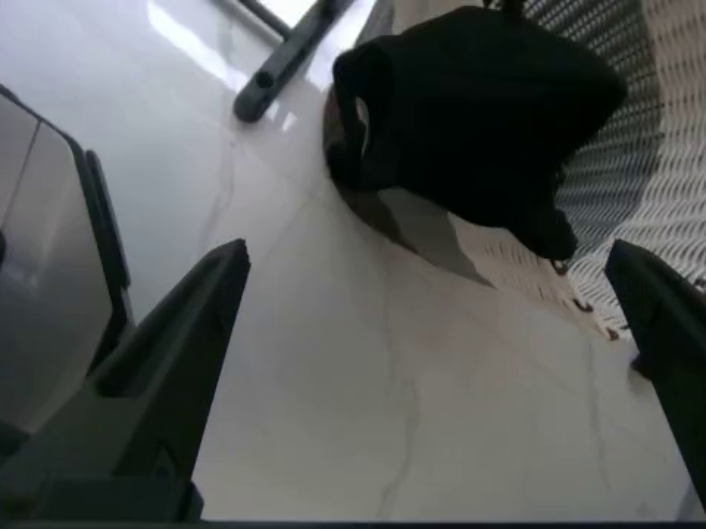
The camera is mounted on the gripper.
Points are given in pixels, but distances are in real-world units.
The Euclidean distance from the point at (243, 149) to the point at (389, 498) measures 0.598 metres.
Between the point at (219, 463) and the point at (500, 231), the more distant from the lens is the point at (219, 463).
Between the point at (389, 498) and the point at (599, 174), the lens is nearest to the point at (599, 174).
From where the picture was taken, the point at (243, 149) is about 0.699 metres away.
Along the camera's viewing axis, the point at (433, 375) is 0.786 metres out.
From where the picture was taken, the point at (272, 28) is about 0.695 metres away.
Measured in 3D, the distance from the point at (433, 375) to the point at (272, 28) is 0.589 metres.
